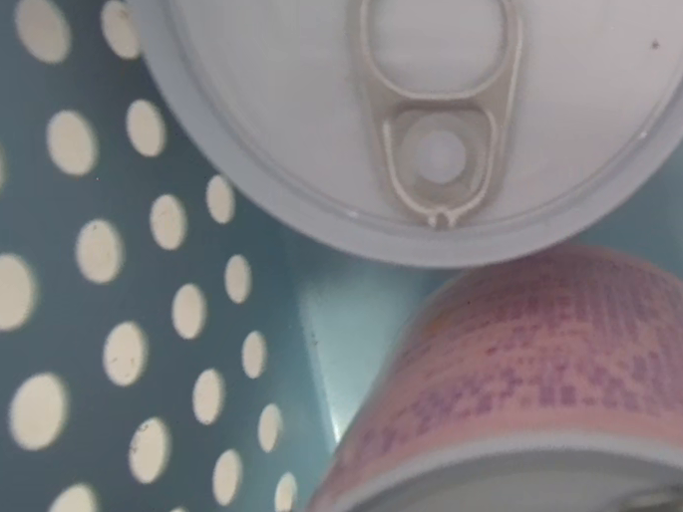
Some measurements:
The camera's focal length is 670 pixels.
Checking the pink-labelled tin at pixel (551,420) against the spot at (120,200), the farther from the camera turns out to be the spot at (120,200).
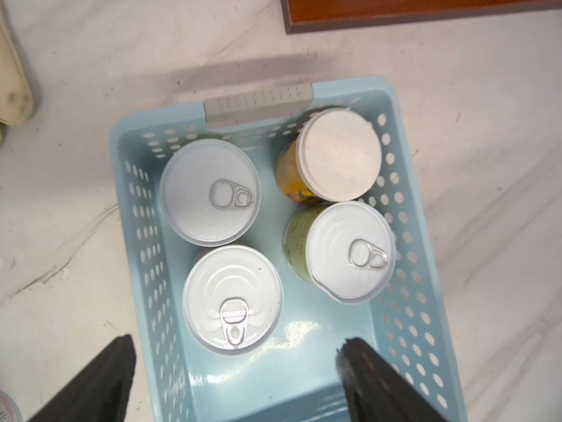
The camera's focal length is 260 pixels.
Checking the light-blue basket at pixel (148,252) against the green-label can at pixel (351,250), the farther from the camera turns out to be the green-label can.
